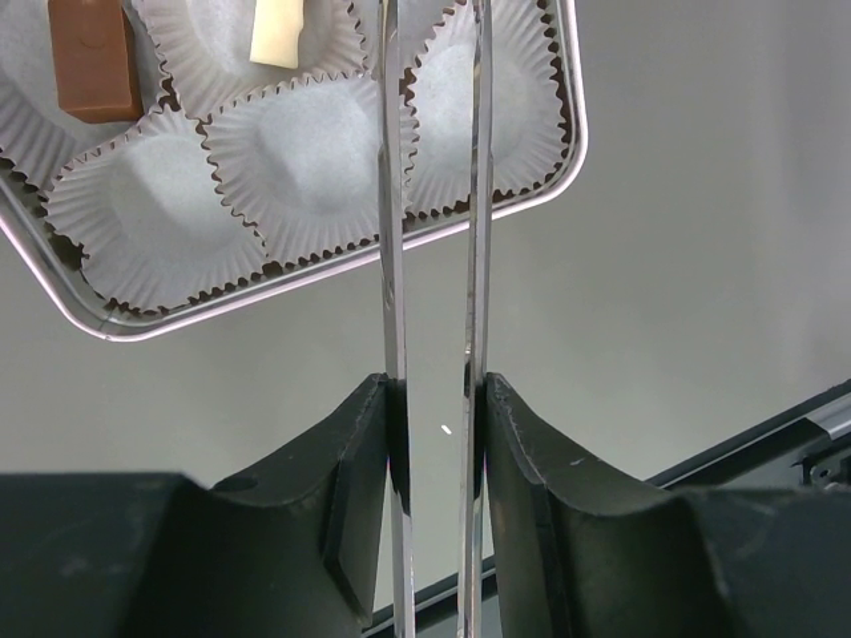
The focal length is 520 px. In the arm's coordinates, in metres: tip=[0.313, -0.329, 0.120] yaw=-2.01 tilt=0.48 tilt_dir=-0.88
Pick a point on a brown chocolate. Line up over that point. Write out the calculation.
Brown chocolate: pixel (89, 29)
Where the gripper would land: (391, 271)
Gap right in the image: about -0.090 m
Gap up in the image: about 0.096 m
Image right, in the arm's axes = (cos(yaw), sin(yaw)) = (cos(-2.01), sin(-2.01)) = (-0.425, -0.905)
Image up, in the arm's axes = (-sin(yaw), cos(yaw)) = (0.905, -0.425)
Move = gap right * image right + gap up * image up = -0.090 * (-0.425, -0.905) + 0.096 * (0.905, -0.425) = (0.125, 0.041) m
Target = tip + move = (0.313, -0.329) + (0.125, 0.041) = (0.438, -0.288) m
Distance to move = sqrt(0.125^2 + 0.041^2) = 0.132 m
Lined up to begin with (within 0.02 m)? 0.132 >= 0.02, so no
